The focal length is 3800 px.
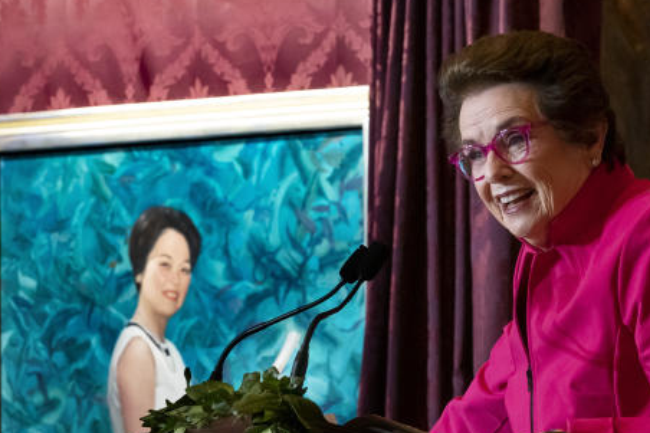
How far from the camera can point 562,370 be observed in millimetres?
5272

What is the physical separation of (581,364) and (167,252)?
14.9 ft

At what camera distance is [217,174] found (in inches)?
379

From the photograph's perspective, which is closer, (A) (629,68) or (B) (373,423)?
(B) (373,423)

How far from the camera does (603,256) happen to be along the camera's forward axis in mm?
5236

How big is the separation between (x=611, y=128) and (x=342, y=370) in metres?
3.73

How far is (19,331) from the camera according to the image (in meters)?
9.85

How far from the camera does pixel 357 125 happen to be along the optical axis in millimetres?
9376

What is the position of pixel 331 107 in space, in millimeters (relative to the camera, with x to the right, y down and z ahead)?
(16, -270, 9417)

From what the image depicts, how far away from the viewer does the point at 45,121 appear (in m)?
9.87

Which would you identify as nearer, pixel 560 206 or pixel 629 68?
pixel 560 206

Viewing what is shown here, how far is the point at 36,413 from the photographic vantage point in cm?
983

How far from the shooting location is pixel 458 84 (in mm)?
5610

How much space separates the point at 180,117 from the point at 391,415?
1.32m

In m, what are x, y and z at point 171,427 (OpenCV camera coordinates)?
(-0.20, 0.28, 5.05)

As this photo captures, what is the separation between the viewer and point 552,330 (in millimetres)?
5325

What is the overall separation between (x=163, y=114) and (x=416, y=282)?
114cm

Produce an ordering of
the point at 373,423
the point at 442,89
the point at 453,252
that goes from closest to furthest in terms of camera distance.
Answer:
the point at 373,423
the point at 442,89
the point at 453,252

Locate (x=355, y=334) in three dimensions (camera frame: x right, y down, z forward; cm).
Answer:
(8, 29, 926)

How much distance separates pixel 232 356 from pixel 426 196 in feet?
3.21

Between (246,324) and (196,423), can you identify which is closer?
(196,423)

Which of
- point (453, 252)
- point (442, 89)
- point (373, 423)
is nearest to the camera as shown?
point (373, 423)

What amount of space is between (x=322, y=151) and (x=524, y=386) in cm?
399
